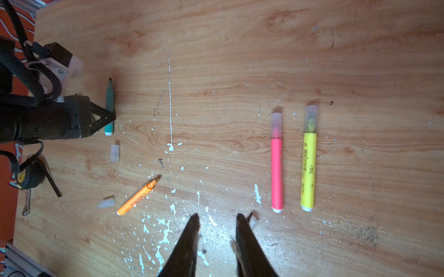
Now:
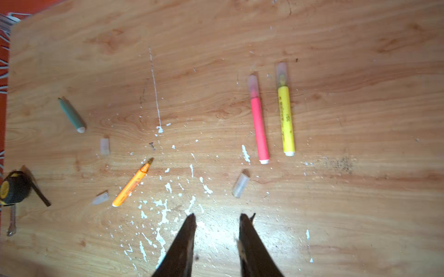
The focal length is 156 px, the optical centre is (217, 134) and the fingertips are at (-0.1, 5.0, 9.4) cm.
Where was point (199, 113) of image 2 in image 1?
[213, 139]
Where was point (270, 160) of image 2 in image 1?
[284, 208]
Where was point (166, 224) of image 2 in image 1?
[166, 244]
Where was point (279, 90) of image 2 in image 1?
[305, 135]
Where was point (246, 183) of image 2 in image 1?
[254, 227]
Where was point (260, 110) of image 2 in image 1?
[280, 152]
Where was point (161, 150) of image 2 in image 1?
[169, 168]
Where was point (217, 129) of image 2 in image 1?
[230, 160]
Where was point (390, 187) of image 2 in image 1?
[421, 274]
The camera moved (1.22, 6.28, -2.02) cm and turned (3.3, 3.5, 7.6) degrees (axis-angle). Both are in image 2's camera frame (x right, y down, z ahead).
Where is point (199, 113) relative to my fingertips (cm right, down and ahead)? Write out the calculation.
Match in image 1: (213, 139)
Lens distortion: small
With the camera's turn undone = (213, 139) rotated by (-3.3, -3.5, -7.6) degrees = (205, 149)
Shift in y = 149 - 113 = 36 px
Pixels from centre = 149 - 134 = 15 px
Depth = (focal length * move down - pixels from centre * move ahead) / shift = (156 * 6.28 - 15 * (-2.02)) / 36 = (979.68 - (-30.3)) / 36 = 1009.98 / 36 = 28.1 cm
Right of the camera ≈ -3.1 cm
Down from the camera ≈ -3.5 cm
From the fingertips = (right, down, depth) - fingertips = (-3.1, -3.5, 28.1) - (-0.1, 5.0, 9.4) = (-3.0, -8.5, 18.7) cm
Between the fingers? no
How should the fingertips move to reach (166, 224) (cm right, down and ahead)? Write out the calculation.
Match in image 1: (166, 244)
Lens distortion: small
With the camera's turn undone = (166, 244) rotated by (-3.3, -3.5, -7.6) degrees = (169, 267)
Shift in y = 267 - 224 = 43 px
Pixels from centre = 267 - 134 = 133 px
Depth = (focal length * move down - pixels from centre * move ahead) / shift = (156 * 6.28 - 133 * (-2.02)) / 43 = (979.68 - (-268.66)) / 43 = 1248.34 / 43 = 29.0 cm
Right of the camera ≈ -9.5 cm
Down from the camera ≈ 15.9 cm
From the fingertips = (right, down, depth) - fingertips = (-9.5, 15.9, 29.0) - (-0.1, 5.0, 9.4) = (-9.4, 10.9, 19.6) cm
Between the fingers? no
